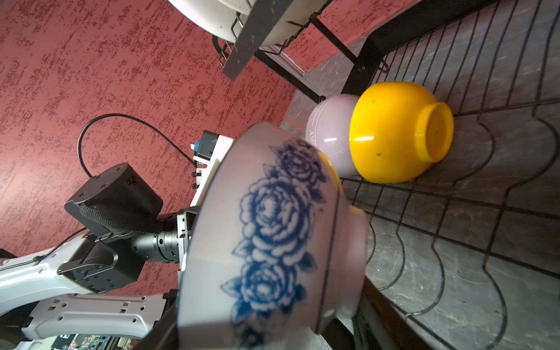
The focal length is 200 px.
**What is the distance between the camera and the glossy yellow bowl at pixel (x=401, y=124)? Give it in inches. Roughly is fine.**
7 in from the camera.

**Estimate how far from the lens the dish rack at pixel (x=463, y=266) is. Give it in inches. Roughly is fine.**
7 in or so.

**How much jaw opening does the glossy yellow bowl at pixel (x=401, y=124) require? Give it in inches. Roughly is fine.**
About 4 in, judging by the image.

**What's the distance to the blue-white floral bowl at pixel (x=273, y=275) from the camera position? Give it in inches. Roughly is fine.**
Its depth is about 2 in.

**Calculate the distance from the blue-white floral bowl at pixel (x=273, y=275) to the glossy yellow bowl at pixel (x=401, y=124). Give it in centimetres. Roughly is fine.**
Looks like 18 cm.

